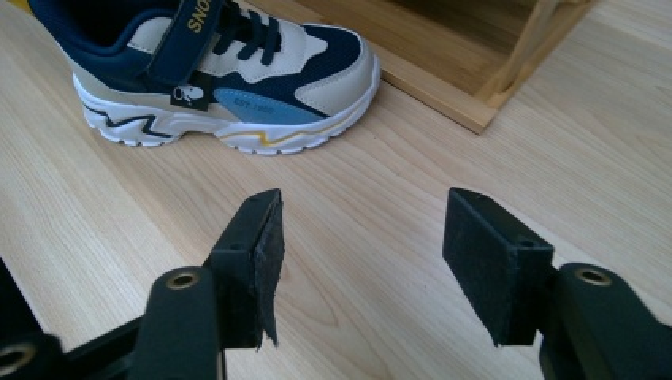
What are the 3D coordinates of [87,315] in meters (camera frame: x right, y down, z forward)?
(-0.146, 0.075, 0.202)

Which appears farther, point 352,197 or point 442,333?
point 352,197

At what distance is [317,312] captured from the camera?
0.641ft

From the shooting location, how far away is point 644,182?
0.730 feet

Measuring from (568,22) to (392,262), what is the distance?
0.262m

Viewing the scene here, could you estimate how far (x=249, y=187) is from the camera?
238 mm

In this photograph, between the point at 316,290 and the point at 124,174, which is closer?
the point at 316,290

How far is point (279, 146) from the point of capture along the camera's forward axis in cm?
24.2

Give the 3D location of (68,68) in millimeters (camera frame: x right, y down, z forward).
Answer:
(-241, -110, 310)

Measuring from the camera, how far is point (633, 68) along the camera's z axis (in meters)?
0.270

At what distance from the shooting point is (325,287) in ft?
0.663

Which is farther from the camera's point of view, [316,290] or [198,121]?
[198,121]

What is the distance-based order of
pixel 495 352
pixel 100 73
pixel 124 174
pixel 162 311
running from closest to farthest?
1. pixel 162 311
2. pixel 495 352
3. pixel 100 73
4. pixel 124 174

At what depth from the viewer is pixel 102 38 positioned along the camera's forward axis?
201 mm

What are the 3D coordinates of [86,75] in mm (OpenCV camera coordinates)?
(-157, -72, 215)

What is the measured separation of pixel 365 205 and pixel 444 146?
0.074 metres

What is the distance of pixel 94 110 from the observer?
0.795 ft

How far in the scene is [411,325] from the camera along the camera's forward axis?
18.9 centimetres

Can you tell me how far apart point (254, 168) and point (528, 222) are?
0.605 feet

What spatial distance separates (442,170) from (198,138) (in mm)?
181

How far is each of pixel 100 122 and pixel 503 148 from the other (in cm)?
28.9

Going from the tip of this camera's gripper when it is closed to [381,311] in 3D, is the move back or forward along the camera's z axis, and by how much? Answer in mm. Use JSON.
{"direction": "forward", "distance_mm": 82}

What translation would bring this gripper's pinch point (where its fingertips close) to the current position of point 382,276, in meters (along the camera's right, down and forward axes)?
(0.019, 0.045, 0.091)

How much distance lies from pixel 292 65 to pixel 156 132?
11.3 cm

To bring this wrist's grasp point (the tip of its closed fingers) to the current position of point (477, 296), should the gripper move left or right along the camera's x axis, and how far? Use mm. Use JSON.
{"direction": "right", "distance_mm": 27}

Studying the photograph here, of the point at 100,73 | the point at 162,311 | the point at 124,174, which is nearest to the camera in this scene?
the point at 162,311

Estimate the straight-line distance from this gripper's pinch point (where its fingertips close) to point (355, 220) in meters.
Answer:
0.110
